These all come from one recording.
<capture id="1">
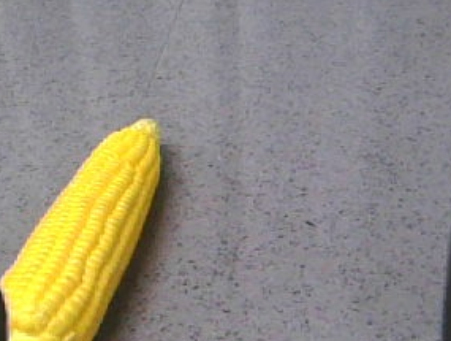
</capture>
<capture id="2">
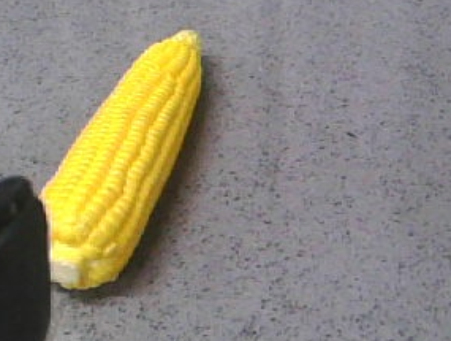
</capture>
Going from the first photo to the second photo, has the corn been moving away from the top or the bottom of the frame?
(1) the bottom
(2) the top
(1)
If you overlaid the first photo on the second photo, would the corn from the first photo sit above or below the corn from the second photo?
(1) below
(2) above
(1)
